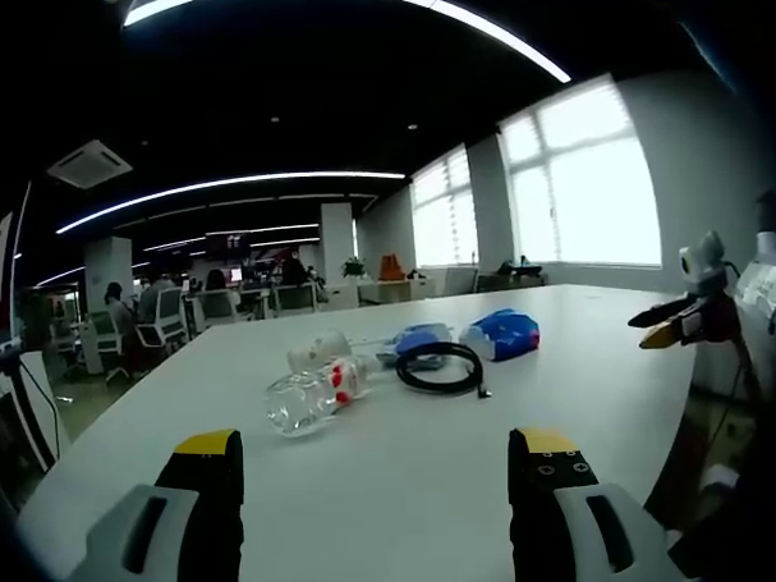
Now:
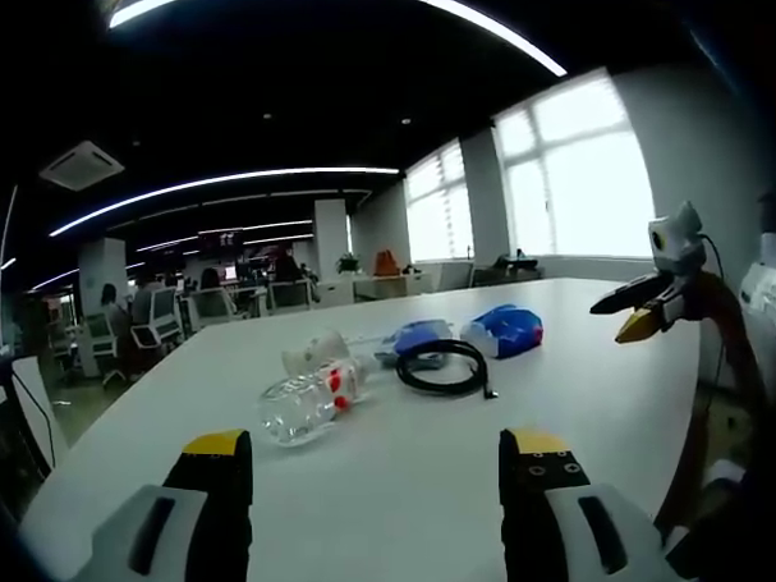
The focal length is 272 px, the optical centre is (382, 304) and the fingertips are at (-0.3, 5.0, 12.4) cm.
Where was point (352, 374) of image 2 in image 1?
[353, 371]
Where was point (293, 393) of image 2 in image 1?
[298, 386]
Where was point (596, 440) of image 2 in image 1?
[587, 438]
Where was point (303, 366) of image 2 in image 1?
[307, 364]
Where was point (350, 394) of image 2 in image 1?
[351, 390]
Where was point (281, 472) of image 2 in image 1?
[283, 463]
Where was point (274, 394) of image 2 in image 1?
[280, 387]
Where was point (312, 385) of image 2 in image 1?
[316, 381]
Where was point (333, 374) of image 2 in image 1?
[335, 371]
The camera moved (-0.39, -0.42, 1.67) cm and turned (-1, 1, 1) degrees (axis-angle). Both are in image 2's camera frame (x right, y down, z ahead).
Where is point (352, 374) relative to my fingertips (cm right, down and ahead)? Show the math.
In image 1: (353, 371)
Lens distortion: small
With the camera's turn undone = (353, 371) rotated by (1, -1, -1) degrees = (349, 367)
Disparity in y = 367 - 374 = -7 px, too small to triangulate
Depth by eye ~ 30.6 cm
Right of the camera ~ -3.5 cm
Down from the camera ~ 8.1 cm
Offset = (right, down, depth) - fingertips = (-3.5, 8.1, 30.6) - (-0.3, 5.0, 12.4) = (-3.2, 3.1, 18.2) cm
Would closing now pinch that exact spot? no
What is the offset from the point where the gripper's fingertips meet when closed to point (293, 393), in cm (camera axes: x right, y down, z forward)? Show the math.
In image 1: (298, 386)
Lens distortion: small
With the camera's turn undone = (298, 386) rotated by (1, -1, -1) degrees = (295, 383)
Disparity in y = 383 - 393 = -10 px
Pixels from centre = 383 - 304 = 79 px
Depth = (focal length * move down - pixels from centre * move ahead) / disparity = (272 * (-0.42) - 79 * 1.67) / (-10) = (-114.24 - 131.93) / (-10) = -246.17 / (-10) = 24.6 cm
Right of the camera ~ -8.7 cm
Down from the camera ~ 8.7 cm
Offset = (right, down, depth) - fingertips = (-8.7, 8.7, 24.6) - (-0.3, 5.0, 12.4) = (-8.4, 3.7, 12.2) cm
Would closing now pinch that exact spot? no
